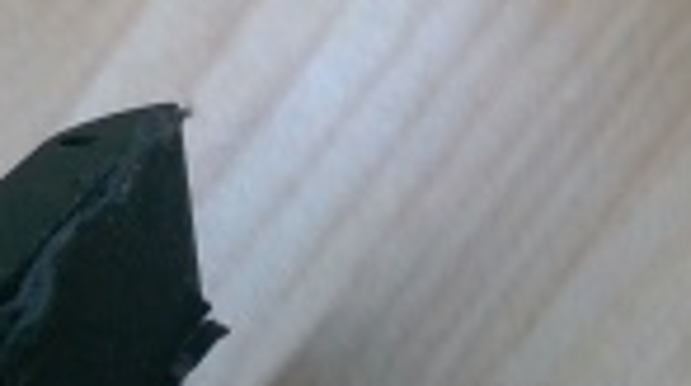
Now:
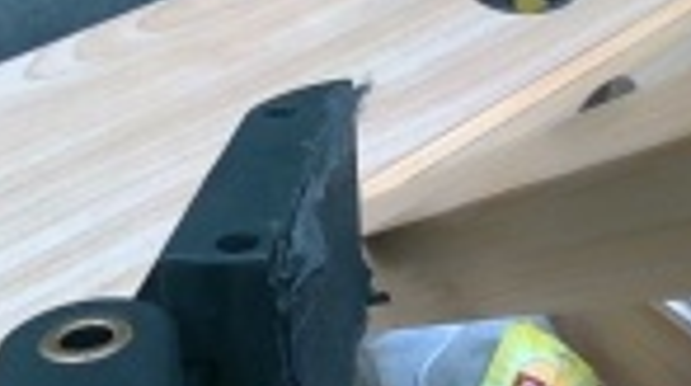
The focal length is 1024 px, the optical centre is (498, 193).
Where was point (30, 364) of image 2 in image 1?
on the gripper
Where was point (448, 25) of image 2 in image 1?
out of view
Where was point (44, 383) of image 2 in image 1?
on the gripper
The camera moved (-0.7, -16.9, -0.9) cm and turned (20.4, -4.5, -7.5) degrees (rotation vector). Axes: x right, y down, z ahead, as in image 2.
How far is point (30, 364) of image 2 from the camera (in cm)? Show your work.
Same point in image 1: it moves with the camera, so can't triangulate
Estimated depth ≈ 7.0 cm
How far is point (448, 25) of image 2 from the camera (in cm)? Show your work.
Same point in image 1: out of view, so can't triangulate
Estimated depth ≈ 41.3 cm
